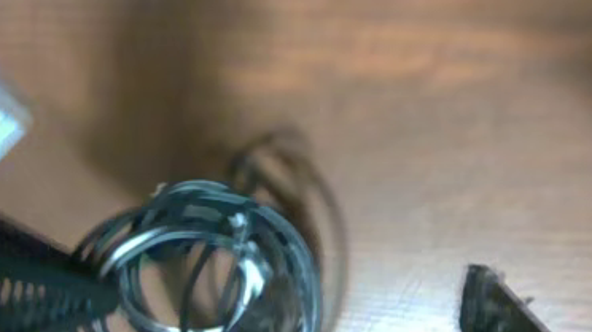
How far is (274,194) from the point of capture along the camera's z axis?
29.7 centimetres

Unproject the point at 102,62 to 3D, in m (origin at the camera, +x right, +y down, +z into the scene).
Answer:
(-0.130, -0.071, 0.370)

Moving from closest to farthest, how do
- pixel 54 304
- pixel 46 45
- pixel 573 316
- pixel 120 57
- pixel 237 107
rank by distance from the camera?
pixel 573 316 < pixel 54 304 < pixel 237 107 < pixel 120 57 < pixel 46 45

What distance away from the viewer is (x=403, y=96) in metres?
0.265

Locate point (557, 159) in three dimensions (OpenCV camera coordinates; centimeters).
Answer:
(12.2, -0.3, 22.7)

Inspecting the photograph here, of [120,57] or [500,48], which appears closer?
[500,48]

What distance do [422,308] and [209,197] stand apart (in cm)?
11.7

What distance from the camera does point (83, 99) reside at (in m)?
0.374

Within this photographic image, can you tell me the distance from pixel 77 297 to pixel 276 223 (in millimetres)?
93

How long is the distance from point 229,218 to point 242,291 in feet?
0.160

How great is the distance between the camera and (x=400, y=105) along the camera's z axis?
0.872ft

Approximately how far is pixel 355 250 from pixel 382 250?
0.049ft

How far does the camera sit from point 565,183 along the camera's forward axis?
0.225 m

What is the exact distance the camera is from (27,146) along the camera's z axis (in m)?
0.396

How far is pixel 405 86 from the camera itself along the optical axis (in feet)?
0.871

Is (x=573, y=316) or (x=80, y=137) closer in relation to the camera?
(x=573, y=316)

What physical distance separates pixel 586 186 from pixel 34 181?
1.168 ft

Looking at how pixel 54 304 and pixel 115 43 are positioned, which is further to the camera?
pixel 115 43

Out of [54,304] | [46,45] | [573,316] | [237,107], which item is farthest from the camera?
[46,45]

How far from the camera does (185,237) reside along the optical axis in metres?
0.255

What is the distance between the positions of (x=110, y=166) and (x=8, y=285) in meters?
0.141

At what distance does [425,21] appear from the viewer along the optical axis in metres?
0.263

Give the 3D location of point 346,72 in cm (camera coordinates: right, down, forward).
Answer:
(2.8, -5.2, 28.2)
